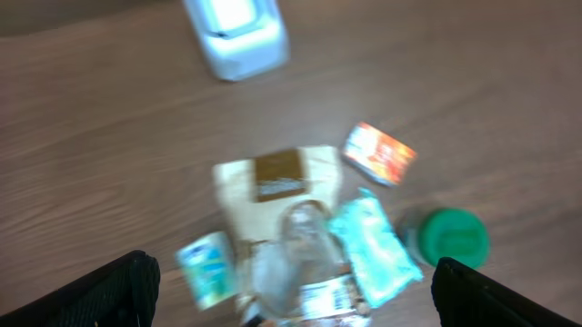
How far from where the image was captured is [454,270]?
3.34 inches

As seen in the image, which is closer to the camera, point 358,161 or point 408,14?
point 358,161

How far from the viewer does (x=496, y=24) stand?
1.396 feet

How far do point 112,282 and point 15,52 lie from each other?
0.52m

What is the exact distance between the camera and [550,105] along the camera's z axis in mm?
407

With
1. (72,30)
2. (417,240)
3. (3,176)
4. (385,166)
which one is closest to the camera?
(417,240)

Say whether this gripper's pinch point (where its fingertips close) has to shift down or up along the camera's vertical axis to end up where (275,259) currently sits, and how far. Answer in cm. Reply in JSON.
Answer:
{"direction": "down", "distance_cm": 7.9}

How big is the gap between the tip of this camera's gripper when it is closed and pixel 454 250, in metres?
0.26

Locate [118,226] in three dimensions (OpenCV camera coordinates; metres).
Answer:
(-0.225, 0.081, 0.380)

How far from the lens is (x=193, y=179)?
39.0 cm

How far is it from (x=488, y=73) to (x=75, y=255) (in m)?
0.61

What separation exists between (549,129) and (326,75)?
315mm

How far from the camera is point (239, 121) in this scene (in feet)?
1.32

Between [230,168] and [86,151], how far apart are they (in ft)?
0.65

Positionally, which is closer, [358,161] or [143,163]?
[358,161]

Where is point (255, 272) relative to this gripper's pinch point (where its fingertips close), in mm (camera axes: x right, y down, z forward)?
(-43, 95, 257)

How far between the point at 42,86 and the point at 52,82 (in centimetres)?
1.5

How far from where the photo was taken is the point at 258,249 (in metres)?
0.35

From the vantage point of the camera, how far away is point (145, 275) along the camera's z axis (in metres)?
0.09

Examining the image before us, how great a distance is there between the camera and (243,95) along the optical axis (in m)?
0.41

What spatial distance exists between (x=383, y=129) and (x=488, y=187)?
159 mm

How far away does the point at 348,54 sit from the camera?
41.7cm

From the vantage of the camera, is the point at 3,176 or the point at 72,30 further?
the point at 72,30

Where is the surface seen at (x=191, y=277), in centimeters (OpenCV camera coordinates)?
(-11.9, 13.3, 34.6)

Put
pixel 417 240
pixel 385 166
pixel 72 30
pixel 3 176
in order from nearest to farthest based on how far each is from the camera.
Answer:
pixel 417 240 → pixel 385 166 → pixel 3 176 → pixel 72 30

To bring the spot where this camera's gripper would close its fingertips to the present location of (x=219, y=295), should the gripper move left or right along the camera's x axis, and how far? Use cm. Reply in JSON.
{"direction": "left", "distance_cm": 8.3}

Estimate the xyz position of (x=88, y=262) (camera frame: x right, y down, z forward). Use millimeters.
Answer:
(-260, 126, 373)
